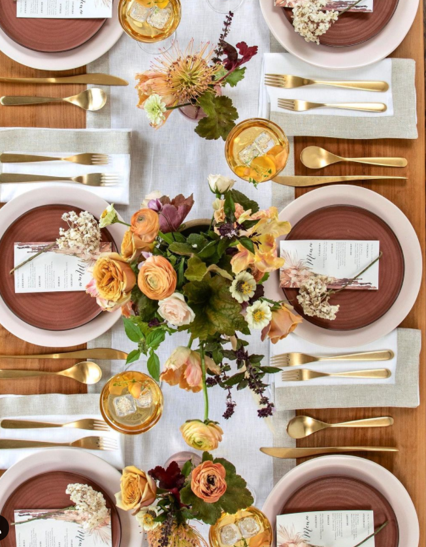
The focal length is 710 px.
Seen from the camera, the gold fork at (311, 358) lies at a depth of 1.21 metres.
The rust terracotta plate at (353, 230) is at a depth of 1.20 metres.
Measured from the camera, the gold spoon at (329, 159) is 1.22 metres away.
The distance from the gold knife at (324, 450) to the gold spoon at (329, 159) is 0.50 metres.
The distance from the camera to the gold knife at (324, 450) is 1.21 metres.
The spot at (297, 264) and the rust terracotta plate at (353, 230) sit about 0.11 metres from each other.
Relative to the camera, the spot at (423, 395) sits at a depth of 1.23 metres.
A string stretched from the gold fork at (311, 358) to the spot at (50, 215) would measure 0.50 metres.
